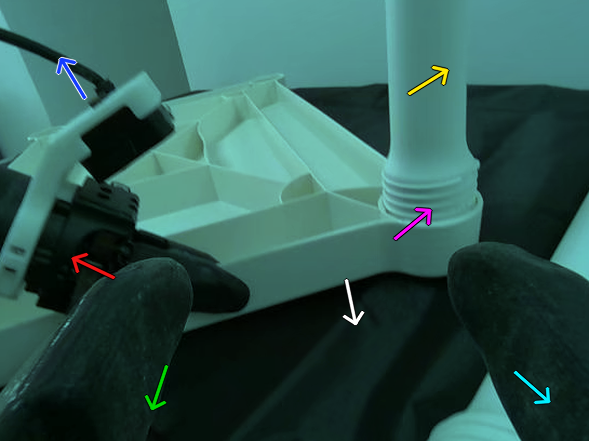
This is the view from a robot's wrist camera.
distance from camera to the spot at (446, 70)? approx. 20.9 centimeters
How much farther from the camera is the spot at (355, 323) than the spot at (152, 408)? approx. 15.4 centimeters
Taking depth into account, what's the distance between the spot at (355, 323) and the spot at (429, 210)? approx. 7.1 centimeters
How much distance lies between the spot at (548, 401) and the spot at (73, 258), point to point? approx. 18.5 centimeters
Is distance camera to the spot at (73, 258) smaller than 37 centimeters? yes
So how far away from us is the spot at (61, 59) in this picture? approx. 19.8 centimeters
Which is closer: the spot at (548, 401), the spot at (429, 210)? the spot at (548, 401)
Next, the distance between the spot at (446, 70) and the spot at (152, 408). approx. 19.3 centimeters
